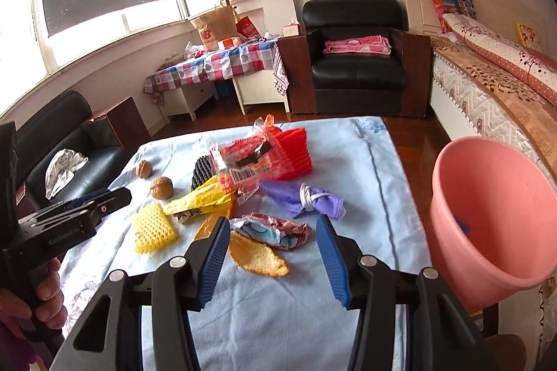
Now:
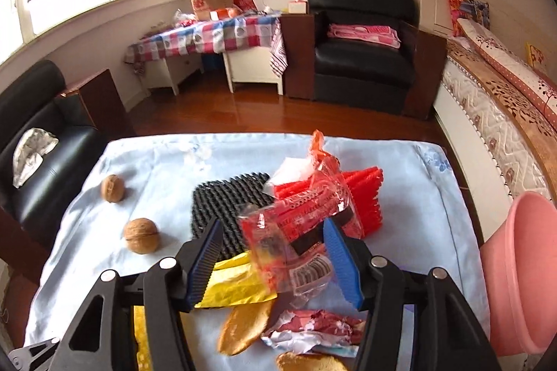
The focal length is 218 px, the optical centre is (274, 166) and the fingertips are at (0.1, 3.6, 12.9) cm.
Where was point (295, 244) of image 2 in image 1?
[238, 163]
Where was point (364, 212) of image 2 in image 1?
[293, 158]
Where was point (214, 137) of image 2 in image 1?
[212, 132]
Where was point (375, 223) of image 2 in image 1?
[305, 165]
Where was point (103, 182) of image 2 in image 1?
[137, 165]
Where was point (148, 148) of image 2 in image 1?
[169, 143]
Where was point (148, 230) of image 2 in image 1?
[165, 181]
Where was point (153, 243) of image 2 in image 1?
[168, 190]
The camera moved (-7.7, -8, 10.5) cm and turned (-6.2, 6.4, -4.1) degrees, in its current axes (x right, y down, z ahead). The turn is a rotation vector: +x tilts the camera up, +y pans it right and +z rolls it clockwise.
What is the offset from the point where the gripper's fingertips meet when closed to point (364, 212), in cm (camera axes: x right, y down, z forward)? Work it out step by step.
Match in image 1: (293, 158)
Lens distortion: small
Corrected for the turn = (293, 158) rotated by (6.2, -6.4, 4.1) degrees = (270, 135)
Disparity in x = 270 - 364 = -94 px
Pixels from centre = 270 - 274 = -4 px
Depth = (focal length × move right - pixels from centre × move ahead) / disparity = (218 × (-7.7) - (-4) × 10.5) / (-94) = (-1678.6 - (-42)) / (-94) = -1636.6 / (-94) = 17.4 cm
Right of the camera ≈ 7.7 cm
Down from the camera ≈ 4.0 cm
Offset = (right, down, depth) - fingertips = (7.7, 4.0, 17.4) - (0.1, 3.6, 12.9) = (7.6, 0.4, 4.5) cm
If I closed now, would that point be between the fingertips? no
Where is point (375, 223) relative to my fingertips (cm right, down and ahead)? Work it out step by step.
Match in image 1: (305, 165)
Lens distortion: too large to triangulate
Depth by eye ≈ 17.0 cm
Right of the camera ≈ 8.7 cm
Down from the camera ≈ 4.9 cm
Offset = (right, down, depth) - fingertips = (8.7, 4.9, 17.0) - (0.1, 3.6, 12.9) = (8.6, 1.3, 4.1) cm
If I closed now, would that point be between the fingertips? no
